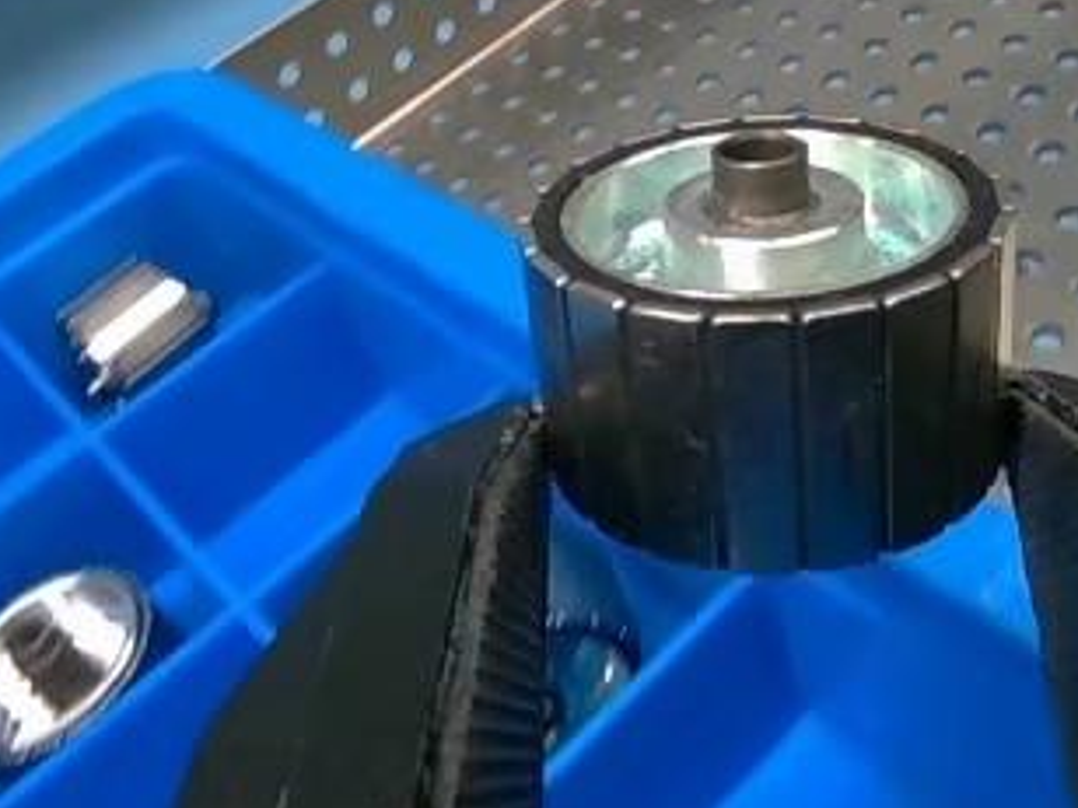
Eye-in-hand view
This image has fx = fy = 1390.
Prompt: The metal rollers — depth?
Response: 3.4 in

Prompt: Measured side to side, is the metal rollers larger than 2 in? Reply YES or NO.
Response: NO

